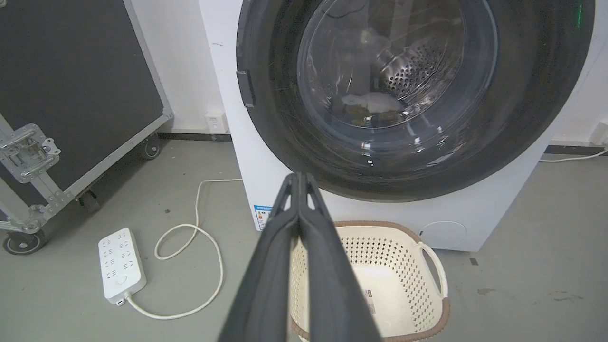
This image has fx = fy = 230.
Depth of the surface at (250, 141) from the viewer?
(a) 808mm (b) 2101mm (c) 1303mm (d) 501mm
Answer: (d)
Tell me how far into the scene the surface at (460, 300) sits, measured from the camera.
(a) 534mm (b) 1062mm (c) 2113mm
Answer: (a)
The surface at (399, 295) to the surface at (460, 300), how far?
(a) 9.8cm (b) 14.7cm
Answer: (b)
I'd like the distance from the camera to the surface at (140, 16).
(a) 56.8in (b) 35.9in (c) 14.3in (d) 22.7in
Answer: (b)
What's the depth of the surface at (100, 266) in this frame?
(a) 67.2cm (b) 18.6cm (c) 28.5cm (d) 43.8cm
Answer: (a)
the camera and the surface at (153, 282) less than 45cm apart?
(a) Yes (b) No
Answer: (b)
